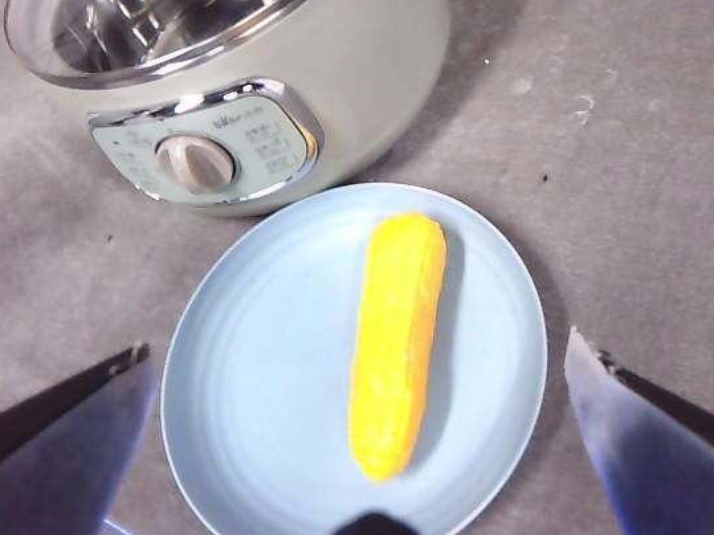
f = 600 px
**Question:** Should the gripper go up or down in the frame to retreat from the light-blue plate at (256, 375)?
A: down B: up
**Answer:** B

**Question:** Does the hand show up to the left of the corn in the frame?
A: No B: Yes
**Answer:** B

**Question:** For a robot that picked up the light-blue plate at (256, 375), which way would it carry it to reach the corn, left or right in the frame?
A: left B: right
**Answer:** B

**Question:** To get the light-blue plate at (256, 375) onto the corn, is the required image direction down or up?
A: up B: down
**Answer:** A

